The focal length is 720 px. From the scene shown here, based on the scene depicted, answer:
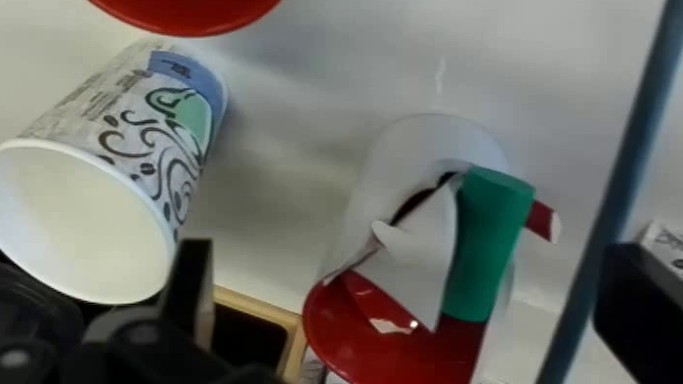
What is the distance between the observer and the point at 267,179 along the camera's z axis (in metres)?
0.397

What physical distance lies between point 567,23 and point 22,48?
275 mm

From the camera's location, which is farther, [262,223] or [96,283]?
[262,223]

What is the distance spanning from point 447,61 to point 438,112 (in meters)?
0.028

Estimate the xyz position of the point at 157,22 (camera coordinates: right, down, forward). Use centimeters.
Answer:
(-5.7, -5.2, 21.6)

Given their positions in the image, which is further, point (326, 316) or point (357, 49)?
point (357, 49)

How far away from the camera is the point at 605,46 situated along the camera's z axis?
0.313 metres

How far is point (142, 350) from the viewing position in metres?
0.108

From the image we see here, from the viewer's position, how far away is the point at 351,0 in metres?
0.321

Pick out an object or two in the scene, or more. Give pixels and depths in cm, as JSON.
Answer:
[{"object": "cup", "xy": [161, 129], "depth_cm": 29.0}]

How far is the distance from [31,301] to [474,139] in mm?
284

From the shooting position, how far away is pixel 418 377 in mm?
289

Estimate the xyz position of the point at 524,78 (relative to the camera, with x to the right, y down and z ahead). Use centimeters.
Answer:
(8.0, -5.0, 32.9)

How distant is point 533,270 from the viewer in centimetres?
39.8

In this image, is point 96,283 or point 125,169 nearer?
point 125,169

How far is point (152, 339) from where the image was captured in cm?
11.1

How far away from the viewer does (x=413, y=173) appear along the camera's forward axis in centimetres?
30.8

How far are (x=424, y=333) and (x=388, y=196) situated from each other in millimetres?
57
